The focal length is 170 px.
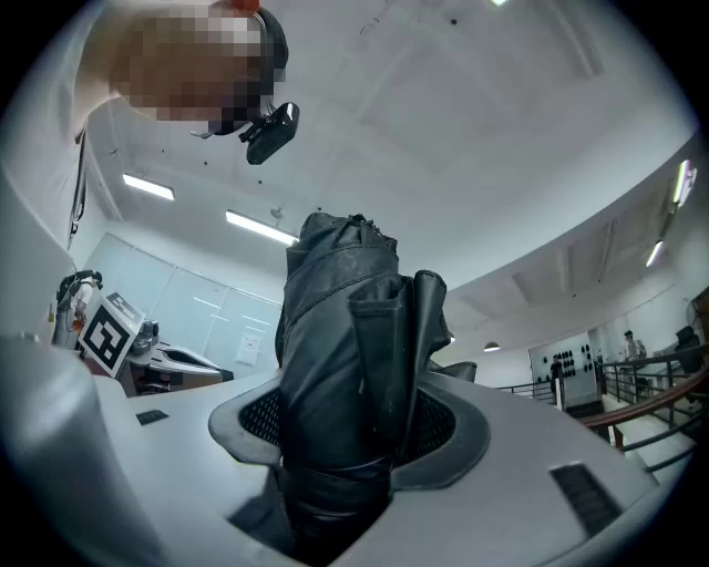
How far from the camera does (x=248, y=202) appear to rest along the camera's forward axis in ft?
7.753

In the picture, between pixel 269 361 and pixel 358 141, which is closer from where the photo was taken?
pixel 358 141

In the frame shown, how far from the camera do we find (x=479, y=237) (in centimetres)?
126.6

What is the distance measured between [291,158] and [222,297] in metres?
2.333

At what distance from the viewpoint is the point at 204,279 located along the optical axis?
2271mm

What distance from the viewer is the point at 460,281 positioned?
133.5cm

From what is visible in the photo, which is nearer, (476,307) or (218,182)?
(218,182)

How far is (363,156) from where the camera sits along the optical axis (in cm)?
171.3

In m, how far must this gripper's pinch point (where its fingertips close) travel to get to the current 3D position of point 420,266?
1.915

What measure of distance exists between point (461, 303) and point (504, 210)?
3709 millimetres

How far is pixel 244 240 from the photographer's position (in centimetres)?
273.4

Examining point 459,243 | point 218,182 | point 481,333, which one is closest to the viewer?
point 459,243

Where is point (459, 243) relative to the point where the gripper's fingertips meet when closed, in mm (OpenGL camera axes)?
(1001, 447, -1346)

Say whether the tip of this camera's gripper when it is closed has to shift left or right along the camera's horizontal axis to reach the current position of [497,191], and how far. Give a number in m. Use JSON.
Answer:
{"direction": "right", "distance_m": 1.304}

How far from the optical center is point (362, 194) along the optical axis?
2.140 metres

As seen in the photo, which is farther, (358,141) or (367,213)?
(367,213)

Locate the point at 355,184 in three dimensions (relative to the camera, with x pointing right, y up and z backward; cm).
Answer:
(-0.9, 131.3, -203.5)

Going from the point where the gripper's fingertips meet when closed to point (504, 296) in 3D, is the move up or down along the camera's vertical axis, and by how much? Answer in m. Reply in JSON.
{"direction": "down", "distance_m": 0.281}

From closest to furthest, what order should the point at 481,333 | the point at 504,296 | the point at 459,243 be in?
the point at 459,243, the point at 504,296, the point at 481,333

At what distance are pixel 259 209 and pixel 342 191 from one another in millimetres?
1486

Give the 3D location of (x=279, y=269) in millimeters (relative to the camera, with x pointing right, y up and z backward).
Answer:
(-1414, 266, -2978)

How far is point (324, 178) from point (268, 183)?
860 mm

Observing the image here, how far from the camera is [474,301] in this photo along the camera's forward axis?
4051 mm

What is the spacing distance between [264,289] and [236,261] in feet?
2.388

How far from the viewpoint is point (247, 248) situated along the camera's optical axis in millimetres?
2745

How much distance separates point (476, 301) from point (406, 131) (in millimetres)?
4380

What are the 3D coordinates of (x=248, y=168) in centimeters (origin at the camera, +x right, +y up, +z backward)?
(-151.8, 163.5, -188.3)
